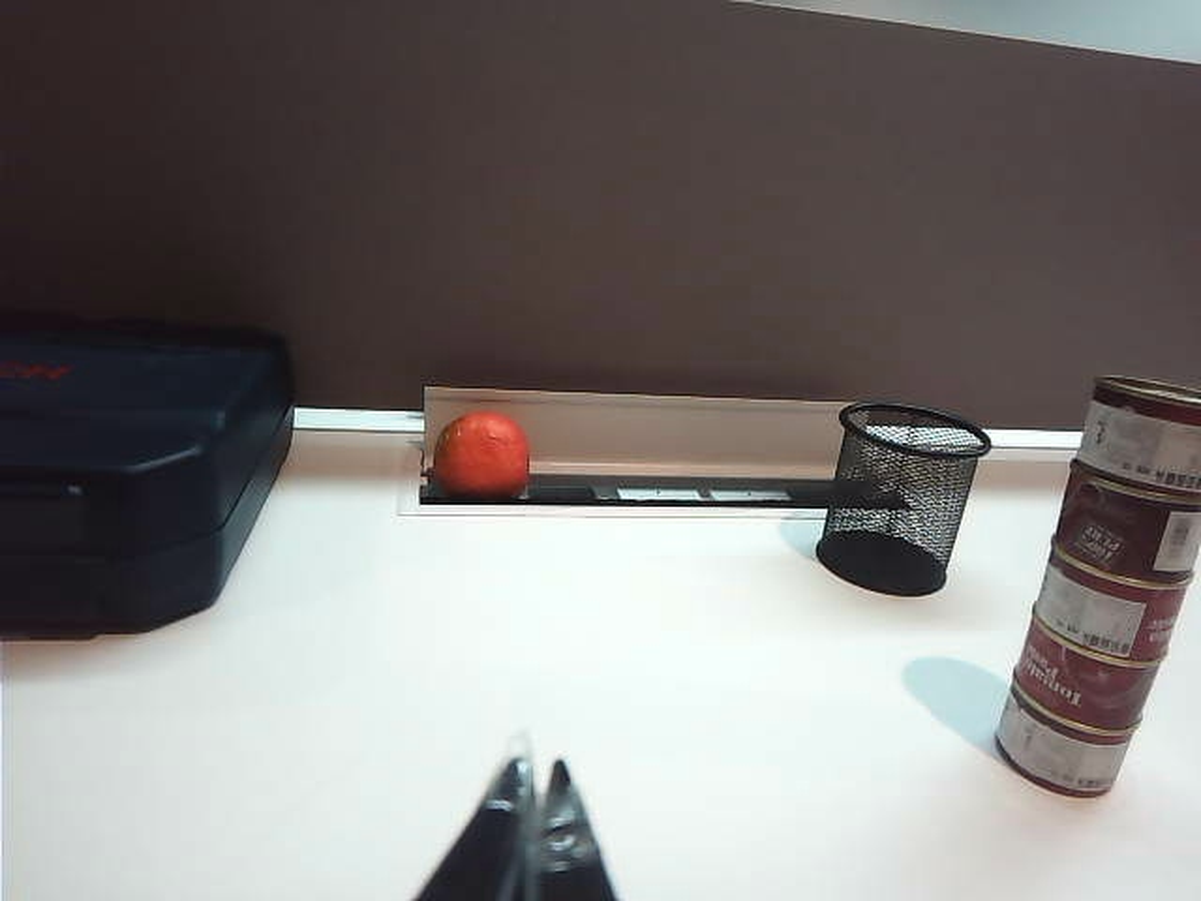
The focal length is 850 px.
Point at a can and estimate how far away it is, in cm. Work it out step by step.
Pixel: (1145, 423)
Opposite edges: (1137, 481), (1157, 382)
Apparent size = √((1157 - 1137)² + (481 - 382)²) = 101 px
Actual size ≈ 4.0 cm
Depth = focal length × actual size / apparent size = 850 × 4.0 / 101 = 33.7 cm
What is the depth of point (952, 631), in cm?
49.9
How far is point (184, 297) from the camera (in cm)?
63.1
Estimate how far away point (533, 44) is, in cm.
60.2
